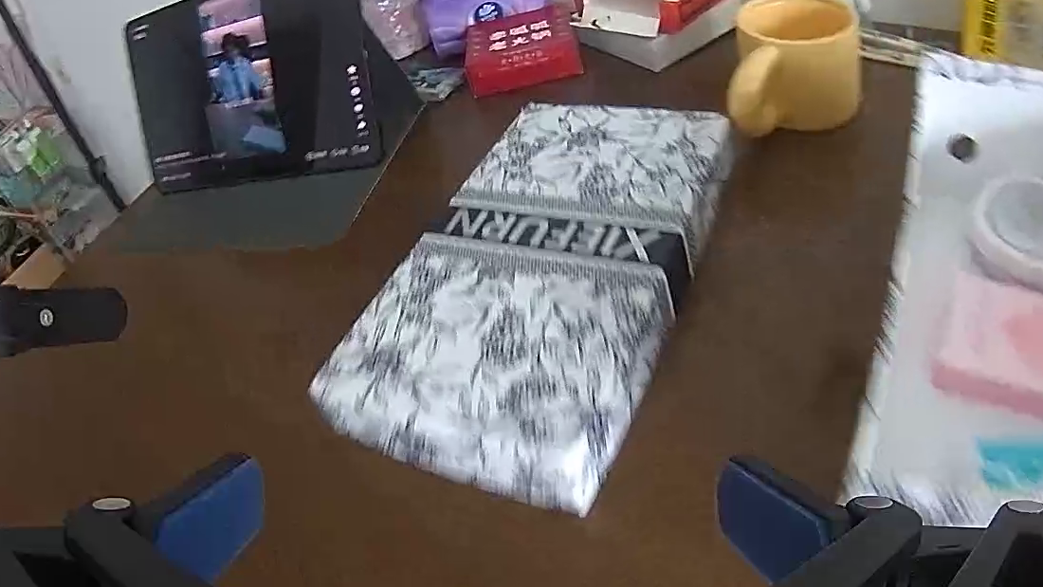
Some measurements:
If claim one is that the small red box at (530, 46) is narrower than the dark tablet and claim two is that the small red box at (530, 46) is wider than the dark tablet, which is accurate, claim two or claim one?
Claim one
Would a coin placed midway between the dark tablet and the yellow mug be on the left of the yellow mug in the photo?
Yes
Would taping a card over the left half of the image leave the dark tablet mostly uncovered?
No
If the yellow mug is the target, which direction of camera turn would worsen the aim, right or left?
Left
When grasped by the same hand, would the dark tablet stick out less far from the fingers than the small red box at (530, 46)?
No
